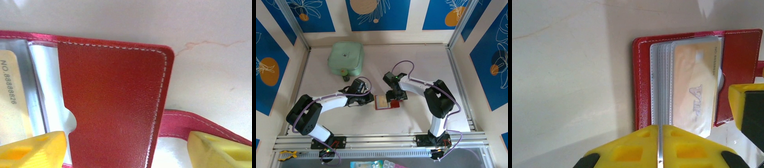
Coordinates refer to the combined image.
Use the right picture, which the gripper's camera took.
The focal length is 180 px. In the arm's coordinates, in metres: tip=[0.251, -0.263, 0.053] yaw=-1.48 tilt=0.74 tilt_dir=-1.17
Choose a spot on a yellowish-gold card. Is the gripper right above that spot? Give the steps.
Yellowish-gold card: pixel (693, 90)
Spot straight below the gripper: (625, 110)
Offset right in the picture ≈ 0.052 m
Offset up in the picture ≈ 0.005 m
Picture right, in the arm's axes = (cos(yaw), sin(yaw)) = (cos(-1.48), sin(-1.48)) = (0.091, -0.996)
Picture up, in the arm's axes = (-sin(yaw), cos(yaw)) = (0.996, 0.091)
Move = offset right * picture right + offset up * picture up = 0.052 * (0.091, -0.996) + 0.005 * (0.996, 0.091) = (0.010, -0.051) m
New position = tip + move = (0.251, -0.263) + (0.010, -0.051) = (0.261, -0.314) m
Length of the move = sqrt(0.010^2 + (-0.051)^2) = 0.052 m
Lined up (within 0.02 m)? 0.052 >= 0.02, so no
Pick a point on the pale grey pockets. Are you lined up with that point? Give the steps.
Pale grey pockets: pixel (659, 81)
Spot straight below the gripper: (625, 110)
Offset right in the picture ≈ 0.021 m
Offset up in the picture ≈ 0.018 m
Picture right, in the arm's axes = (cos(yaw), sin(yaw)) = (cos(-1.48), sin(-1.48)) = (0.091, -0.996)
Picture up, in the arm's axes = (-sin(yaw), cos(yaw)) = (0.996, 0.091)
Move = offset right * picture right + offset up * picture up = 0.021 * (0.091, -0.996) + 0.018 * (0.996, 0.091) = (0.020, -0.019) m
New position = tip + move = (0.251, -0.263) + (0.020, -0.019) = (0.271, -0.282) m
Length of the move = sqrt(0.020^2 + (-0.019)^2) = 0.028 m
Lined up (within 0.02 m)? 0.028 >= 0.02, so no
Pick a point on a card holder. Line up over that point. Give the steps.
Card holder: pixel (739, 61)
Spot straight below the gripper: (625, 110)
Offset right in the picture ≈ 0.127 m
Offset up in the picture ≈ 0.018 m
Picture right, in the arm's axes = (cos(yaw), sin(yaw)) = (cos(-1.48), sin(-1.48)) = (0.091, -0.996)
Picture up, in the arm's axes = (-sin(yaw), cos(yaw)) = (0.996, 0.091)
Move = offset right * picture right + offset up * picture up = 0.127 * (0.091, -0.996) + 0.018 * (0.996, 0.091) = (0.029, -0.125) m
New position = tip + move = (0.251, -0.263) + (0.029, -0.125) = (0.280, -0.388) m
Length of the move = sqrt(0.029^2 + (-0.125)^2) = 0.128 m
Lined up before moving (within 0.02 m)? 0.128 >= 0.02, so no
